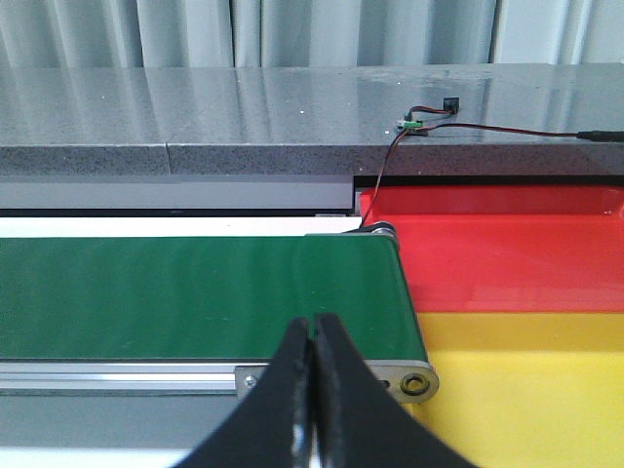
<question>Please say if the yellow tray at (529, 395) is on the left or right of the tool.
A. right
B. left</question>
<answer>A. right</answer>
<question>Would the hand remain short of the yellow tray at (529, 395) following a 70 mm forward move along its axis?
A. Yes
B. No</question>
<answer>A. Yes</answer>
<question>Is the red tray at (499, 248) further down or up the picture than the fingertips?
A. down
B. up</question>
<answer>B. up</answer>
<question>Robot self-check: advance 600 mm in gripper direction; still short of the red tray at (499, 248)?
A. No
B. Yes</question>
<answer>A. No</answer>
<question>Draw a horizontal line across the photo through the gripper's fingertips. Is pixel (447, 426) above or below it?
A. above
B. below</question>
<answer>B. below</answer>
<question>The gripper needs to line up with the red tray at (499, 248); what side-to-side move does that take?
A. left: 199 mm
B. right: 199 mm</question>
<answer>B. right: 199 mm</answer>
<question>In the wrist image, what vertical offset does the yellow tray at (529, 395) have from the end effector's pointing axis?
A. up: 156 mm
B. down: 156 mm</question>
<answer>B. down: 156 mm</answer>
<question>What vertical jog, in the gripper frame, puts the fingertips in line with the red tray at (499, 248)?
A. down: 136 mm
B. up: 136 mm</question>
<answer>A. down: 136 mm</answer>
